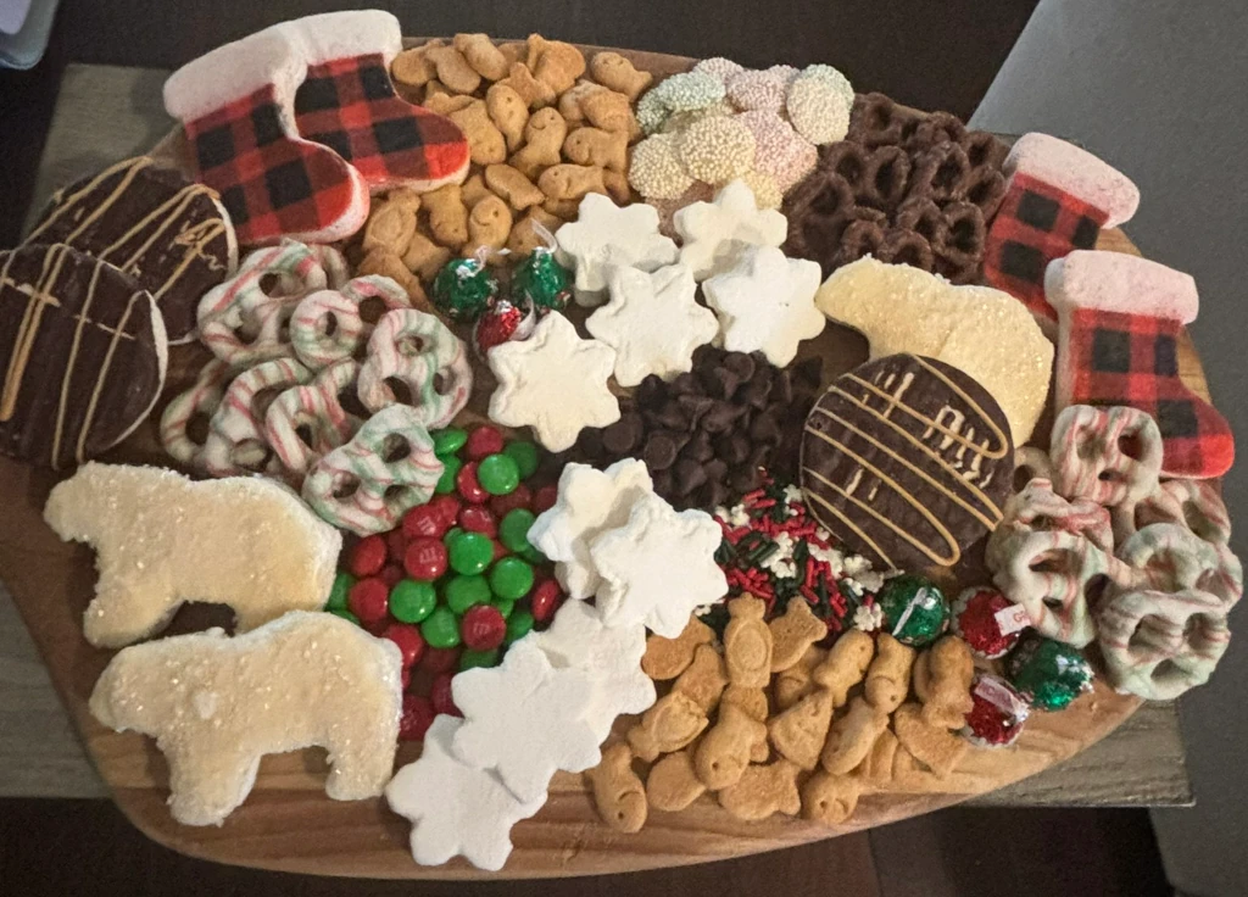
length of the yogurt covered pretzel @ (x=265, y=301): 4.7 cm
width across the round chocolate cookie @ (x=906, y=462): 6.4 cm
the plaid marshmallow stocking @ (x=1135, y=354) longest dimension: 8.4 cm
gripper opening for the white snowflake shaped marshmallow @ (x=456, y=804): 3.7 cm
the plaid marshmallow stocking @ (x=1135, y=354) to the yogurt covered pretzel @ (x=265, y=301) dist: 27.3 cm
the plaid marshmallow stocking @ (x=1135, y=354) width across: 5.4 cm
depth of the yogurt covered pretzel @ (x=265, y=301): 37.9 cm
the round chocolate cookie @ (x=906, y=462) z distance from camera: 37.5 cm
